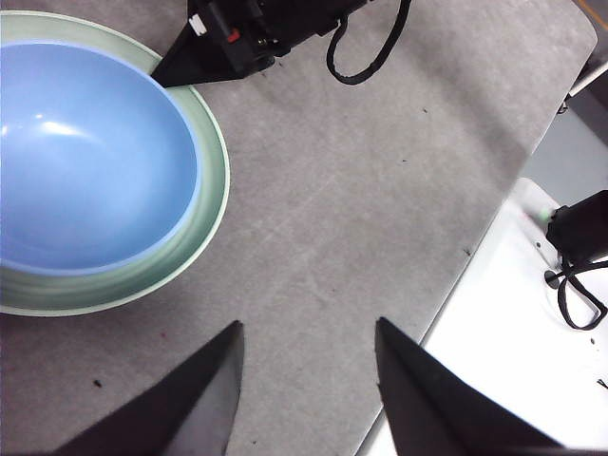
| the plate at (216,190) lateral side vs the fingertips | Left. |
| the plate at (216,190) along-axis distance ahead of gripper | 178 millimetres. |
